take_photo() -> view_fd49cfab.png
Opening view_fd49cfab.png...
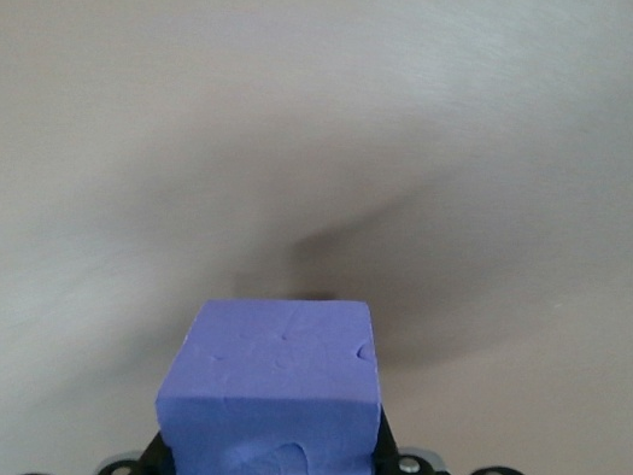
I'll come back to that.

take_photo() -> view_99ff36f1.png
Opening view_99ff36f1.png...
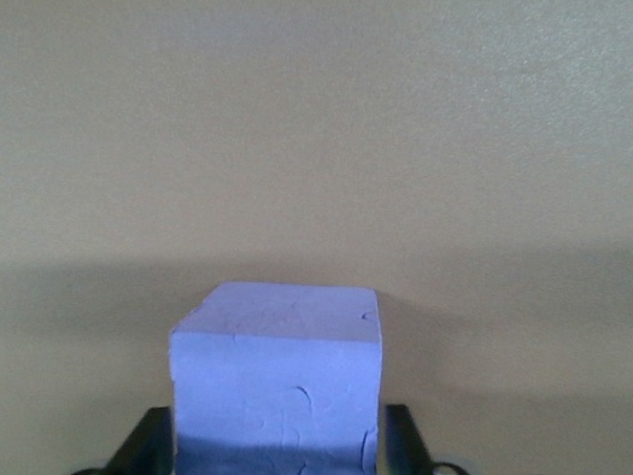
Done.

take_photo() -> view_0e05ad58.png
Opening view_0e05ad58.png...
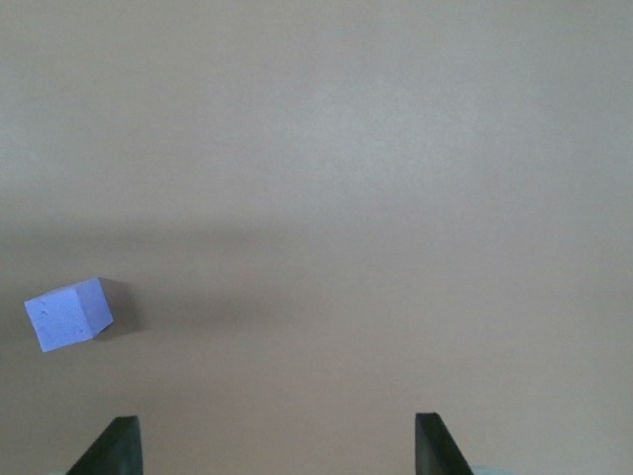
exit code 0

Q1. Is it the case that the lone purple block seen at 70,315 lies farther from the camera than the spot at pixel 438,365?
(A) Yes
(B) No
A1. B

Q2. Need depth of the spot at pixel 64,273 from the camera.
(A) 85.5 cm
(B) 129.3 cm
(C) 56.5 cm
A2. C

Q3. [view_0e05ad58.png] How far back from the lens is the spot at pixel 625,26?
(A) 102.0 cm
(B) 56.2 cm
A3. B

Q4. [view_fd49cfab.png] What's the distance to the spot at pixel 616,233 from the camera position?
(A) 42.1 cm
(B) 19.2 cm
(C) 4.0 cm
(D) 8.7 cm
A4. B

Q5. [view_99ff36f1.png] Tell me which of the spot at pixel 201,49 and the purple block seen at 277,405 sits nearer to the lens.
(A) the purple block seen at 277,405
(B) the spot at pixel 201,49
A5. A

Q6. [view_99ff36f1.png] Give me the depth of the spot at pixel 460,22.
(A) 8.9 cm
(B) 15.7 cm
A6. B

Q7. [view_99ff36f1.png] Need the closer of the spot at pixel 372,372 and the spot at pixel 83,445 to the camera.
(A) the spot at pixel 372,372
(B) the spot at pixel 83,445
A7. A

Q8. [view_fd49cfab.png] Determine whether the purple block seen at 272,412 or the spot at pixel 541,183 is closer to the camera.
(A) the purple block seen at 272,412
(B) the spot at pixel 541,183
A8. A

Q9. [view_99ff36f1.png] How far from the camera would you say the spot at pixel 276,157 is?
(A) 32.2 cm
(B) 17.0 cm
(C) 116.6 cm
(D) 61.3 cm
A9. B

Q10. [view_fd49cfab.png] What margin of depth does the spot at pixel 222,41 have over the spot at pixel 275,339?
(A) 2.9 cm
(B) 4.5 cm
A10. B

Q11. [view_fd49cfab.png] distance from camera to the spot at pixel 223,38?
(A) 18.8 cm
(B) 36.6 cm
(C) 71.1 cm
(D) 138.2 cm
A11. A

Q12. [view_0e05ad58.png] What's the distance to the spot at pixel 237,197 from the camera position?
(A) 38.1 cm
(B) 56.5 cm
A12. B

